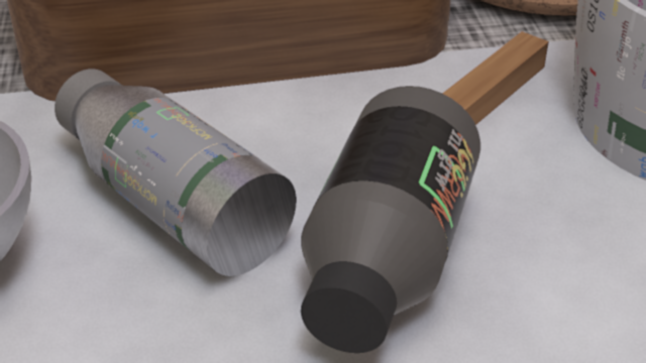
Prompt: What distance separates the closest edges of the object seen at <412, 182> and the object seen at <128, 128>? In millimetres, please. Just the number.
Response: 11

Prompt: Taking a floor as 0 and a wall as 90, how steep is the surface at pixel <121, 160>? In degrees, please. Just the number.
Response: 63

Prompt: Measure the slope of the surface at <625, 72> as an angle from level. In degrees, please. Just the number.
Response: 85

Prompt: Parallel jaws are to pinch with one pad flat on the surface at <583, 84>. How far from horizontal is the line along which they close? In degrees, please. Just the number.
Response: 7

